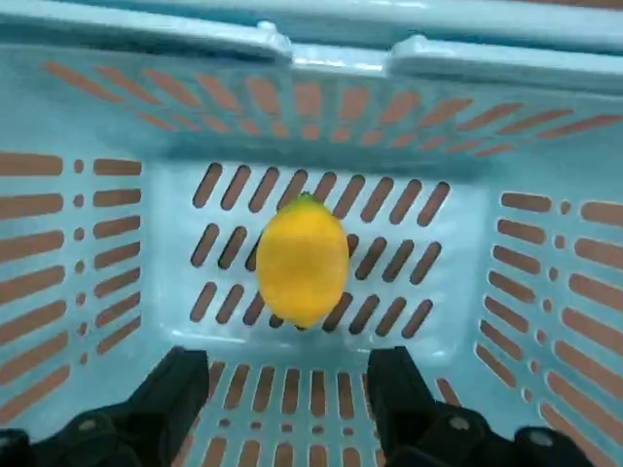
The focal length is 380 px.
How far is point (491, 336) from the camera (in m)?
0.273
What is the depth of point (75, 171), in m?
0.202
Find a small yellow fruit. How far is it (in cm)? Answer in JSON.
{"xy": [302, 263], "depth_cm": 24.2}
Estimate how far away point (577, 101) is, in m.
0.131
